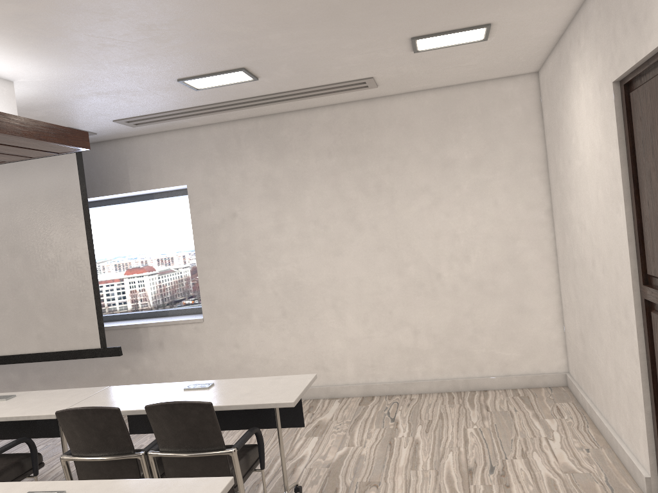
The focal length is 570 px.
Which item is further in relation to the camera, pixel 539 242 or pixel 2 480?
pixel 539 242

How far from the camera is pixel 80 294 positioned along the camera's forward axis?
18.4 feet

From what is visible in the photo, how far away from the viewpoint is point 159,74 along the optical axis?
401 centimetres

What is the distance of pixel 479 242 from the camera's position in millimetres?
5432

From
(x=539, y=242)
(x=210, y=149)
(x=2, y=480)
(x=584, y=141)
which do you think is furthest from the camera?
(x=210, y=149)

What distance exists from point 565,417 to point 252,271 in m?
3.20

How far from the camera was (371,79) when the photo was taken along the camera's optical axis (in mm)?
4790

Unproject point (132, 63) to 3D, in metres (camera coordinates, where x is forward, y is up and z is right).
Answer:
(3.69, 1.19, -1.28)

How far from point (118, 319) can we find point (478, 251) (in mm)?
4149

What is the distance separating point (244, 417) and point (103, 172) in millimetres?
3585

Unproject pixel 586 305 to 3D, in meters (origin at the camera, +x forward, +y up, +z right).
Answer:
(4.33, -0.45, 1.96)

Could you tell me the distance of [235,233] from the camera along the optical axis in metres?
5.92

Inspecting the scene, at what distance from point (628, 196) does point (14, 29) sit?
3.40 metres

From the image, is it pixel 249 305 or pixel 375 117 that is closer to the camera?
pixel 375 117

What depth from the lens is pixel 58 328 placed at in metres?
5.67

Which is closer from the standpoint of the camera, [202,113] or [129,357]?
[202,113]

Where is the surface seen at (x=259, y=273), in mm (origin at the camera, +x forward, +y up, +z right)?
(5888, -273, -720)

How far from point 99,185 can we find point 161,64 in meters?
2.83

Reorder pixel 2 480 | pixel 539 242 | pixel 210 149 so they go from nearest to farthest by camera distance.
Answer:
pixel 2 480
pixel 539 242
pixel 210 149

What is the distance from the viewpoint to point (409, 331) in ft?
18.4

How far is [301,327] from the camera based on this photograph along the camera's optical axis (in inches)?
230

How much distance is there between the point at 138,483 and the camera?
7.57 feet

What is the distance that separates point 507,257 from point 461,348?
979 millimetres
